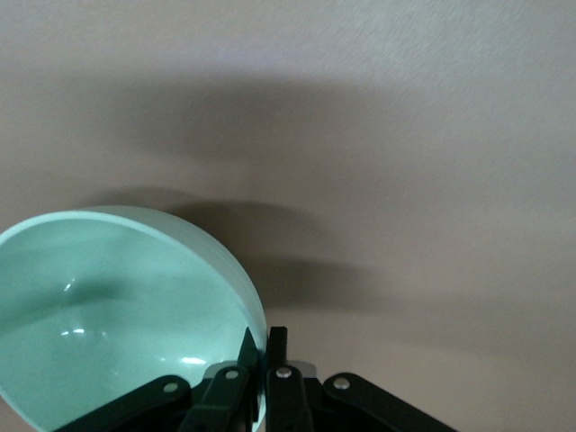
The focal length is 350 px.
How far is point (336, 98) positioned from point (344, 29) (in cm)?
2.7

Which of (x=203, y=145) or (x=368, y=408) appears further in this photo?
(x=203, y=145)

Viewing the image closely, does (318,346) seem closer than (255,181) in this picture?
No

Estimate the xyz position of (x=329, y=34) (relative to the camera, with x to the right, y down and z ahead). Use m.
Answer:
(0.016, -0.075, 0.143)

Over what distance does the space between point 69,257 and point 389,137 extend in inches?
6.58

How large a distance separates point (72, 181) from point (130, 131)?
0.147ft

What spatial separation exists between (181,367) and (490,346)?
0.176m

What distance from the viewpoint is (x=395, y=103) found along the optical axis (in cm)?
15.1

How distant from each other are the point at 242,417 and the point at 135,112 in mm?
138

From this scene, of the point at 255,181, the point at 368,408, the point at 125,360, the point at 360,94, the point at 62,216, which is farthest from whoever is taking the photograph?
the point at 125,360

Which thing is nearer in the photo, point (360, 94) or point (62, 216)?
point (62, 216)

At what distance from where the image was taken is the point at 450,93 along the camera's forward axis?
5.77 inches

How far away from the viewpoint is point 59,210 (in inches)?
7.39

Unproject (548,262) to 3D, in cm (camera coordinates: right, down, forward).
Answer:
(12.8, 2.2, 17.2)

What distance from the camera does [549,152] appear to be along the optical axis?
0.152m

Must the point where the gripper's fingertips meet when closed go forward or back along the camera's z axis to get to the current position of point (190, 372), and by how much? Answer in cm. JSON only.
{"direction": "forward", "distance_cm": 3.5}

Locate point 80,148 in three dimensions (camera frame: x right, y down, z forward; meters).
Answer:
(-0.105, -0.034, 0.173)

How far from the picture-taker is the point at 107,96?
6.36 inches

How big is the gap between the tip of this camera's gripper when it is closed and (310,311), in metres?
0.041

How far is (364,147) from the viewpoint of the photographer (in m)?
0.159

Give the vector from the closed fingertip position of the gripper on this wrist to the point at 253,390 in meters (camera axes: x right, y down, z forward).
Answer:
(-0.003, 0.003, -0.038)

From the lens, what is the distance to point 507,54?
0.456ft

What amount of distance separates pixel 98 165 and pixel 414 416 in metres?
0.174

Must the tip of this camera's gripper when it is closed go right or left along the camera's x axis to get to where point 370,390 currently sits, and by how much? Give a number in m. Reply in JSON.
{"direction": "right", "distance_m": 0.035}

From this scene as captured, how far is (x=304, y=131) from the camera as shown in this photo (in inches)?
6.27

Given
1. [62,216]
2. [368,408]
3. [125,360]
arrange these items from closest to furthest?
[368,408] → [62,216] → [125,360]

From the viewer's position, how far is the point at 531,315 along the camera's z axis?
0.604 feet
